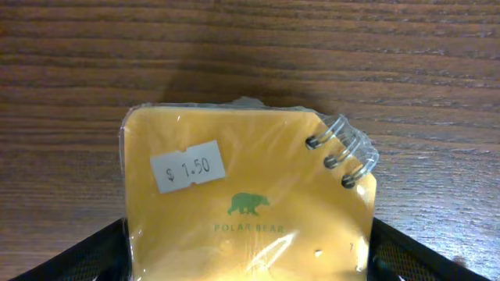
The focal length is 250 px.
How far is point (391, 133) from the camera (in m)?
0.097
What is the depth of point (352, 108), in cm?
9.6
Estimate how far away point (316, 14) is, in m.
0.092
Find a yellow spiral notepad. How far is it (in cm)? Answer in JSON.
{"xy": [251, 184], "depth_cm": 7.6}
